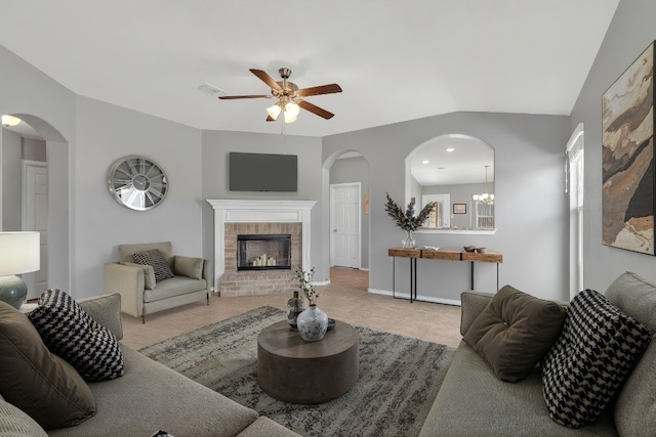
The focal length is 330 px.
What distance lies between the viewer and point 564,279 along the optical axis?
377cm

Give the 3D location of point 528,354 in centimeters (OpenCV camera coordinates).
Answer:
(92, 62, 149)

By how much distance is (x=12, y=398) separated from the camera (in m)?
1.06

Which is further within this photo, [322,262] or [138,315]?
[322,262]

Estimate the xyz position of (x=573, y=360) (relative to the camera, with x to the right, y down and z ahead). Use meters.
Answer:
(0.92, 0.54, 1.23)

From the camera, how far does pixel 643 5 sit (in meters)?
1.73

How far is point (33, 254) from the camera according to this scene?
2.22 meters

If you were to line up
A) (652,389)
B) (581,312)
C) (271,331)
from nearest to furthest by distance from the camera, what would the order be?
(652,389), (581,312), (271,331)

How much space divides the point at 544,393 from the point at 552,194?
3195 millimetres

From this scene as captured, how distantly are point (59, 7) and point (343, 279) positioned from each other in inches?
200

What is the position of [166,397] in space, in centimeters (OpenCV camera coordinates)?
(-68, 76, 137)

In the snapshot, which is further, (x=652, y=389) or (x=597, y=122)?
(x=597, y=122)

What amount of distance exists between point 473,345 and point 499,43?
7.42 feet

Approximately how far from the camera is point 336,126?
4.89 metres

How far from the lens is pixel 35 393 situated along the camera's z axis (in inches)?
43.6

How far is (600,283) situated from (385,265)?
8.72ft

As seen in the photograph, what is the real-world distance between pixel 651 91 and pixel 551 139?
245 centimetres

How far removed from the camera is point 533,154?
388 centimetres

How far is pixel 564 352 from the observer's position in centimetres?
134

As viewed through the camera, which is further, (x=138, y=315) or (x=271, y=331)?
(x=138, y=315)

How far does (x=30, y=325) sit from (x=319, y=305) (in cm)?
333

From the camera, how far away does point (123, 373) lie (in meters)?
1.57

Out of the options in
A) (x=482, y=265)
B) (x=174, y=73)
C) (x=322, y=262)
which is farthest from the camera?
(x=322, y=262)
